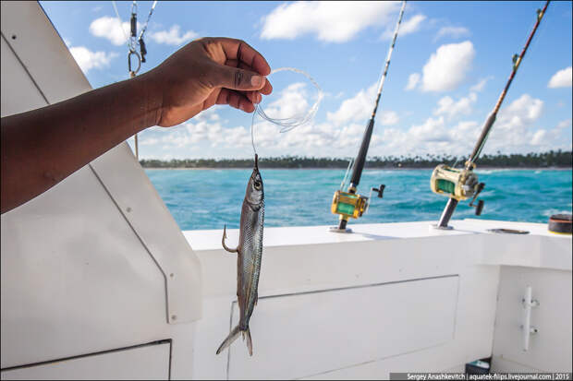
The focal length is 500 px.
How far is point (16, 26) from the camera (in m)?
0.877
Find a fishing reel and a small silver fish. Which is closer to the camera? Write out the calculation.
Fishing reel: at (457, 184), depth ≈ 162.2 cm
Small silver fish: at (249, 255), depth ≈ 65.8 cm
Comparison: 65.8 < 162.2
Closer: small silver fish
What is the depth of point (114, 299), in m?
0.973
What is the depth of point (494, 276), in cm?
168.4
